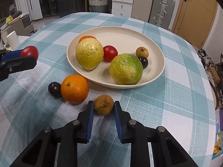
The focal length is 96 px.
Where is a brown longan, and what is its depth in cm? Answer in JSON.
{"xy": [103, 105], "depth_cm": 11.4}
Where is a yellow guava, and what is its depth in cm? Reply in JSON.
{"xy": [89, 53], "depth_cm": 14.5}
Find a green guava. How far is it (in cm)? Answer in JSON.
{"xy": [126, 71], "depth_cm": 12.1}
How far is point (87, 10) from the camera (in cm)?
174.5
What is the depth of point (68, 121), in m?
0.124
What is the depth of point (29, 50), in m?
0.097
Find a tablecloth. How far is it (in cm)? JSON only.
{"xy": [169, 97], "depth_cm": 14.8}
